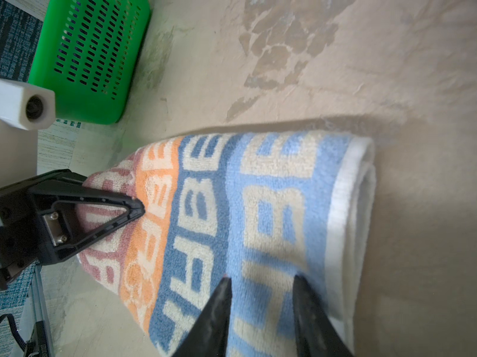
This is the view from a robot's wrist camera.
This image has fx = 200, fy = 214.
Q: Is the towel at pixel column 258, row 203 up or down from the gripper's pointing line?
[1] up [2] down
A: 1
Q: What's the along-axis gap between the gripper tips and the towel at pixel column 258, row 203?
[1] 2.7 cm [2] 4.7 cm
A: 1
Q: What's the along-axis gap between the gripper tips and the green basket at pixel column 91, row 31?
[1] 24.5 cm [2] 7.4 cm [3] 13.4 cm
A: 1
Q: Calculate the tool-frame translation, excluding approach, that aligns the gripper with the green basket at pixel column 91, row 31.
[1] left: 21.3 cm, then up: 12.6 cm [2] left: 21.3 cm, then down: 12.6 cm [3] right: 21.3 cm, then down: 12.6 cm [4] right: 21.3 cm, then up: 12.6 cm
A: 1
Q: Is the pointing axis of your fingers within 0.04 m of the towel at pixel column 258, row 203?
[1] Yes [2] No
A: 1
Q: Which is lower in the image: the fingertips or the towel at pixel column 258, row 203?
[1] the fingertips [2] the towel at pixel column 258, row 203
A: 1
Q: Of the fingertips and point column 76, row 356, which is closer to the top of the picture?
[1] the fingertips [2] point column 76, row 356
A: 1
